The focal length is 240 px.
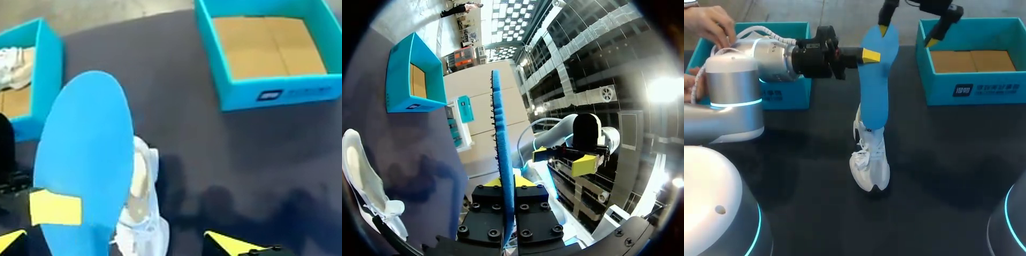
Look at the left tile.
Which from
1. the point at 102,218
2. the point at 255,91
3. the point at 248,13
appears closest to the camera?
the point at 102,218

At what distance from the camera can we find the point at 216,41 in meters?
0.474

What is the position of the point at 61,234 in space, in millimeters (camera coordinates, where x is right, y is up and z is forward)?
(-88, -90, 173)

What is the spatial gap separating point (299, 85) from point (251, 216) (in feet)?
0.993

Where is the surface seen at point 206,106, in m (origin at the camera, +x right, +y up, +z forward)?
(0.087, 0.053, 0.583)

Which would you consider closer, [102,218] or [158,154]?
[102,218]

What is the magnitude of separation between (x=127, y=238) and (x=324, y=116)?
0.572m

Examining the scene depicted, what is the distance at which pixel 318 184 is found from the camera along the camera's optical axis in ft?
1.684

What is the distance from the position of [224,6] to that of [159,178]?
494mm

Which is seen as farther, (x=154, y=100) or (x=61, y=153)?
(x=154, y=100)

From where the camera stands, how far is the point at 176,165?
0.545 m

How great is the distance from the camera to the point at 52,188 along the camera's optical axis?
174 millimetres

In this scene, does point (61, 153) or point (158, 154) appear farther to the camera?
point (158, 154)

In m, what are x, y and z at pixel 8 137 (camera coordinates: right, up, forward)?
(-0.163, -0.007, 0.206)

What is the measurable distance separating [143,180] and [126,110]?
0.312 metres

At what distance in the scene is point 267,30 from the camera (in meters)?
0.637

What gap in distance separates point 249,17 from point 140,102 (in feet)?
1.378

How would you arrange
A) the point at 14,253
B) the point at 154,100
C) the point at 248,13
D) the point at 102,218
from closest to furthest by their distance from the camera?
the point at 14,253 → the point at 102,218 → the point at 154,100 → the point at 248,13

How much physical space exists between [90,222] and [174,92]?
0.464m

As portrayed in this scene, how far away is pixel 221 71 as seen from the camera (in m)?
0.495

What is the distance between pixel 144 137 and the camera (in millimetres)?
568

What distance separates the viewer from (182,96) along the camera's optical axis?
1.946ft

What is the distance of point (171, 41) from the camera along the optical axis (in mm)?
643
